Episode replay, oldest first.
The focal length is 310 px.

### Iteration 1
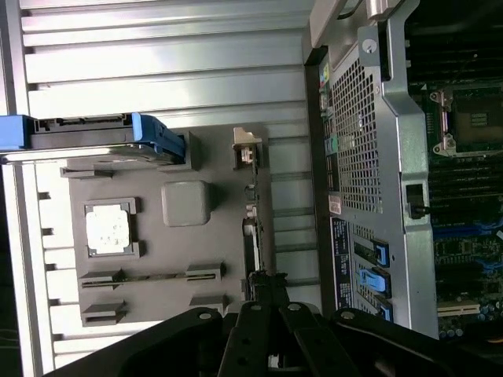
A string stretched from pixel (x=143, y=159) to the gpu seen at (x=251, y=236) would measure eleven centimetres.
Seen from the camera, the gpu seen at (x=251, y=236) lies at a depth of twenty-six centimetres.
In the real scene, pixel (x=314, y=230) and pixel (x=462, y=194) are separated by sixteen centimetres, point to point.
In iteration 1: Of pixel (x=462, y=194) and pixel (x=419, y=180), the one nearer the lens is pixel (x=419, y=180).

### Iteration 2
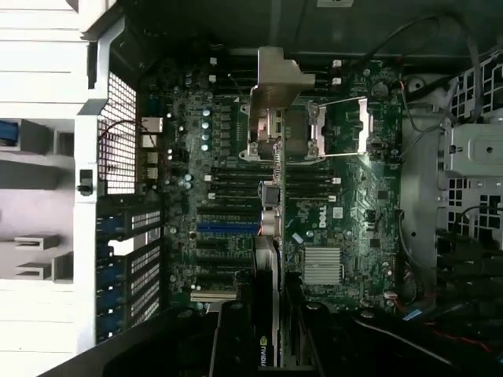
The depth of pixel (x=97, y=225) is twenty-five centimetres.
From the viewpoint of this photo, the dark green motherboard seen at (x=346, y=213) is thirty-seven centimetres away.

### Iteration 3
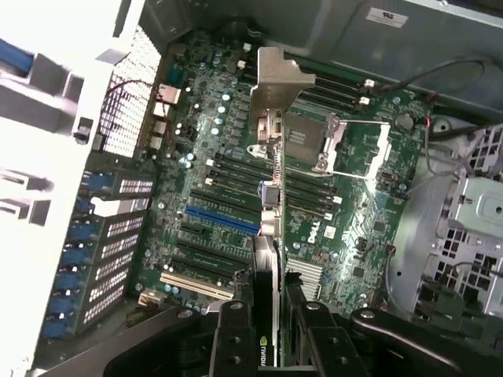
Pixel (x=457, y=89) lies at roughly thirty-three centimetres from the camera.
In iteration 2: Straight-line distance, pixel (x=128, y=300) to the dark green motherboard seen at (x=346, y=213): twenty-five centimetres.

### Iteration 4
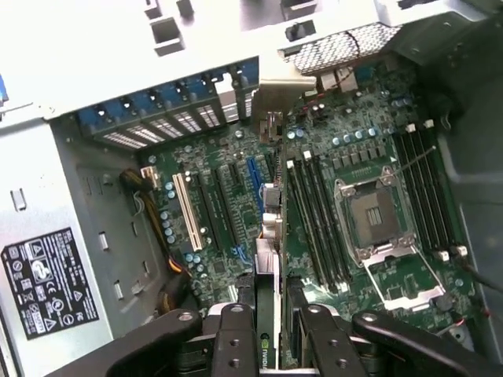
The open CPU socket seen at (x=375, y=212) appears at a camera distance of thirty-five centimetres.
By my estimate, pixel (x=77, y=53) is thirty-six centimetres from the camera.
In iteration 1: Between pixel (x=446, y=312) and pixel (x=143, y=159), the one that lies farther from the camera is pixel (x=446, y=312).
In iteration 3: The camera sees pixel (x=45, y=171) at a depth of thirty-eight centimetres.
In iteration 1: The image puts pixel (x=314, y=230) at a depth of thirty-five centimetres.
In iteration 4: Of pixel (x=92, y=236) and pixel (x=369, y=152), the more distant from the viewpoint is pixel (x=369, y=152).
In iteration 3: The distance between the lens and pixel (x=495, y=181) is twenty-eight centimetres.
